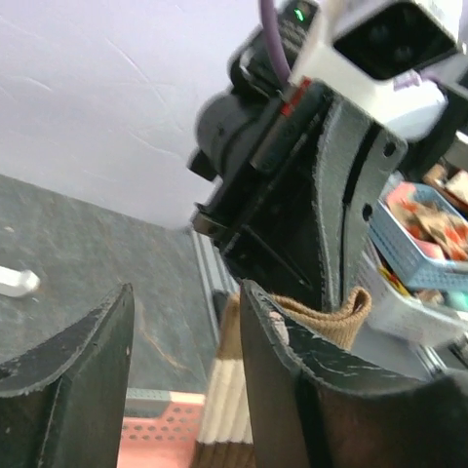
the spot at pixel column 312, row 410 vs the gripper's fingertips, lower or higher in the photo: Lower.
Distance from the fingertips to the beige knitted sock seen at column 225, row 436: 7.5 cm.
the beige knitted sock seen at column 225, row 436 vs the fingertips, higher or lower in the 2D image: Lower.
